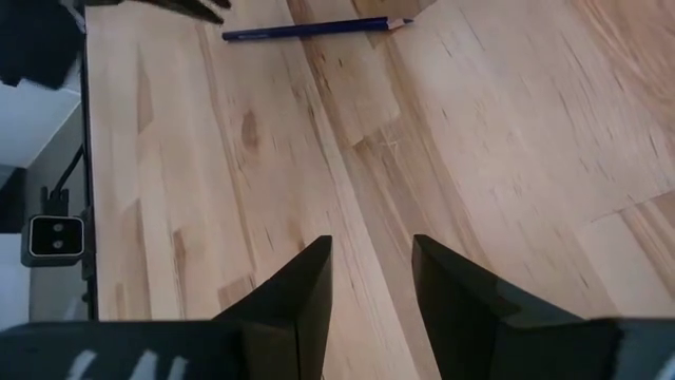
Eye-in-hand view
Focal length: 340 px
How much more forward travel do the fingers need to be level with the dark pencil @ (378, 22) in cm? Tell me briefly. It's 13.5 cm.
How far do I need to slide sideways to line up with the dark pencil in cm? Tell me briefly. That's 1.0 cm to the right.
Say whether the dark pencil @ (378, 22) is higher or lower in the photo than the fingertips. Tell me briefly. In the photo, the dark pencil @ (378, 22) appears higher than the fingertips.
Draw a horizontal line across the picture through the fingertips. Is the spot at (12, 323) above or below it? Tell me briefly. In the picture, the spot at (12, 323) is below the fingertips.
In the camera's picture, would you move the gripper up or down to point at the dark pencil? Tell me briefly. Up, in the image.
